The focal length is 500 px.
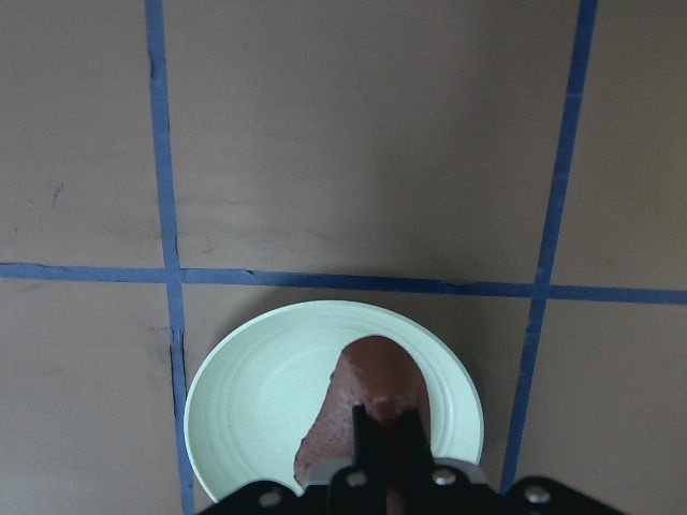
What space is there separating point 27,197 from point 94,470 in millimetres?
208

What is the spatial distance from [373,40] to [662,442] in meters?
0.340

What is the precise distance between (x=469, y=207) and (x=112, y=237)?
0.744 feet

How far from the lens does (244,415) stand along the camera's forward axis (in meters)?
0.352

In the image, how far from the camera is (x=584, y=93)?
28.5 centimetres

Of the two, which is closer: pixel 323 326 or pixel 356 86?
pixel 356 86

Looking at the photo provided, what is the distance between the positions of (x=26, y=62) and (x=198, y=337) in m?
0.195

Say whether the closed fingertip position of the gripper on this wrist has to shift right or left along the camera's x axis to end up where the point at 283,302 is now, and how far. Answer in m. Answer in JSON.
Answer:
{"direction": "left", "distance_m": 0.054}

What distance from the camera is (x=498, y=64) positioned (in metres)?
0.282

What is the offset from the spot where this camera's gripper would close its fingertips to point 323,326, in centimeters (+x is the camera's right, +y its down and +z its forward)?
(-2.8, -1.2, 16.9)

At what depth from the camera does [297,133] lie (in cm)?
29.5

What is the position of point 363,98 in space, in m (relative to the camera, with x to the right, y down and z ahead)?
(0.009, -0.092, 0.289)

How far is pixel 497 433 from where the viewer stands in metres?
0.355

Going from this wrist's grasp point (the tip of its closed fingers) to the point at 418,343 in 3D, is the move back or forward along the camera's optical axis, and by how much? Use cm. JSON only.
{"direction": "forward", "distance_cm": 16.2}

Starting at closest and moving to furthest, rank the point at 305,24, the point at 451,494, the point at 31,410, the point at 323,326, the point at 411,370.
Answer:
the point at 451,494 < the point at 411,370 < the point at 305,24 < the point at 323,326 < the point at 31,410

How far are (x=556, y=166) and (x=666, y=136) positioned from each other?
6.5cm

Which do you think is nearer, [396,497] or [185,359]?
[396,497]

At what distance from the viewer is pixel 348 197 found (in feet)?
1.005

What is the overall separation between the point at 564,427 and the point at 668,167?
0.187 m

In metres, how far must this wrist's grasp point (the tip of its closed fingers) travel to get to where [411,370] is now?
0.023

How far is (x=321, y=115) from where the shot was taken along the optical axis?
292mm

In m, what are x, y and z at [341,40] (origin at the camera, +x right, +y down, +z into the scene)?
(-0.004, -0.122, 0.280)

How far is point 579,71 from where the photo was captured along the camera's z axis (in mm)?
281

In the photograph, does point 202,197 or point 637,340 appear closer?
point 202,197

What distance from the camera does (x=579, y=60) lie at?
28.0 cm

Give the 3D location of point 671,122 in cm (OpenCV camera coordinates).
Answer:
(18.9, -7.8, 28.9)

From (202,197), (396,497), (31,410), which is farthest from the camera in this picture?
(31,410)
